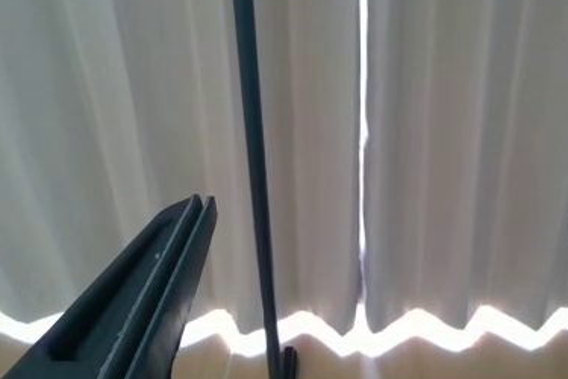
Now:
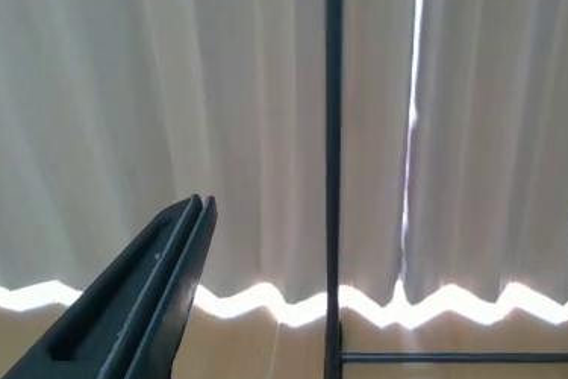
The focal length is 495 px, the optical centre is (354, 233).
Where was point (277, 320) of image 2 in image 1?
[230, 350]
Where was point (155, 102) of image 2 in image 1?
[83, 120]
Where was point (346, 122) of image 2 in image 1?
[292, 138]
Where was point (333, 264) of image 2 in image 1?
[269, 292]
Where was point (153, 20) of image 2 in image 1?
[74, 31]
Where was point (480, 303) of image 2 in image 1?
[448, 329]
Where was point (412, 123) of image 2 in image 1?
[364, 138]
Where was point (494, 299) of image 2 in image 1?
[463, 324]
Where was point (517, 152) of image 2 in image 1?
[480, 168]
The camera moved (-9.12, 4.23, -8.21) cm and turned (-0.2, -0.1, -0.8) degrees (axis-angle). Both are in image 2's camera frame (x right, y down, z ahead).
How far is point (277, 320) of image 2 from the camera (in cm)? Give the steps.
Match in image 1: (230, 350)
Lens distortion: small
With the camera's turn undone = (230, 350) rotated by (0.2, 0.1, 0.8) degrees = (229, 346)
Shift in x = 229 - 277 = -48 px
Pixels from centre = 229 - 354 = -125 px
Depth = (focal length * move right - pixels from centre * move ahead) / shift = (495 * (-9.12) - (-125) * (-8.21)) / (-48) = (-4514.4 - 1026.25) / (-48) = -5540.65 / (-48) = 115.4 cm
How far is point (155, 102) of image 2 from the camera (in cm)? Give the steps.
Match in image 1: (83, 120)
Lens distortion: small
With the camera's turn undone = (83, 120) rotated by (0.2, 0.1, 0.8) degrees = (86, 115)
Shift in x = 86 - 155 = -69 px
Pixels from centre = 86 - 354 = -268 px
Depth = (focal length * move right - pixels from centre * move ahead) / shift = (495 * (-9.12) - (-268) * (-8.21)) / (-69) = (-4514.4 - 2200.28) / (-69) = -6714.68 / (-69) = 97.3 cm
